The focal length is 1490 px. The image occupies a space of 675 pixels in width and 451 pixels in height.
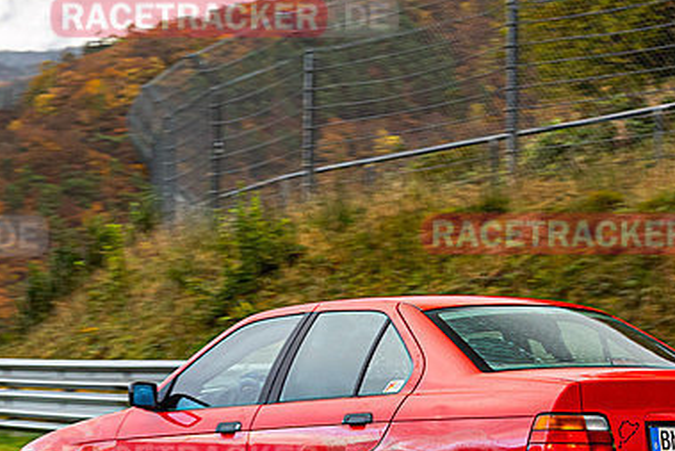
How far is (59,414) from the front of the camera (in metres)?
16.1

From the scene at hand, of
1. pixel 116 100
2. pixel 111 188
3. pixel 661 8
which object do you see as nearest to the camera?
pixel 661 8

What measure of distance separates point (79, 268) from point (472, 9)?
937 cm

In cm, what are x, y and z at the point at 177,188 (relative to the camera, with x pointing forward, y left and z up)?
(2271, 245, 57)

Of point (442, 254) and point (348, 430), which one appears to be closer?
point (348, 430)

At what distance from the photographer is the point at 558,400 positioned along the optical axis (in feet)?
20.0

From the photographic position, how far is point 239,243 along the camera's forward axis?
19260 mm

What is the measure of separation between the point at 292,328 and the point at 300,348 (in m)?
0.19

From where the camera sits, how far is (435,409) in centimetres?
650

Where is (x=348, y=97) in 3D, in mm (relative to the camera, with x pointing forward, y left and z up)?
(18517, -127, 1581)

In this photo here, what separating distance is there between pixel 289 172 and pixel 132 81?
30.0m

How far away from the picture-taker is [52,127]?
61.2 meters

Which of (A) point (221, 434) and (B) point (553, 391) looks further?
(A) point (221, 434)

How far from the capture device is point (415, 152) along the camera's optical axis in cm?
1846

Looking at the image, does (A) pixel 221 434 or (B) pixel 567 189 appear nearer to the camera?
(A) pixel 221 434

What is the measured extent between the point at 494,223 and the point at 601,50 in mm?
2233

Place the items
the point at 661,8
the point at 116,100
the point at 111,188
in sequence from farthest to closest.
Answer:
the point at 111,188 > the point at 116,100 > the point at 661,8

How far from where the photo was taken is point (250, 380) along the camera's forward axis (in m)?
7.59

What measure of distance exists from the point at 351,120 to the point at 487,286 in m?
3.80

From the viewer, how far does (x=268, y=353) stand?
7.68 m

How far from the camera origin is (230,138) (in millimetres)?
20440

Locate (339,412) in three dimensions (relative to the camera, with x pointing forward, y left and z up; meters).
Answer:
(6.88, -0.01, -0.86)

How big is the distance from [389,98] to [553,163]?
217 cm
